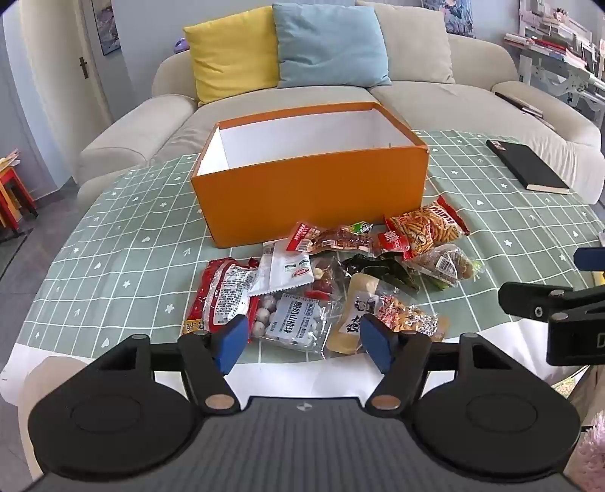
The surface at <298, 268> lies at roughly 28.6 centimetres from the camera.
In camera coordinates, the empty orange box located at <310, 189> has a depth of 33.7 centimetres.
The surface at <115, 103> sits 206.8 centimetres from the camera.
The surface at <408, 395> lies at roughly 6.1 centimetres from the camera.
The distance from the surface at <298, 268> to the empty orange box located at <310, 189> is 10.7 centimetres.
The surface at <161, 99> sits deeper in the scene than the surface at <182, 165>, by 38.6 centimetres.
The camera sees the surface at <468, 94> at a depth of 84.5 centimetres.
The distance from the surface at <468, 94> to the surface at <122, 289> is 124.1 centimetres.
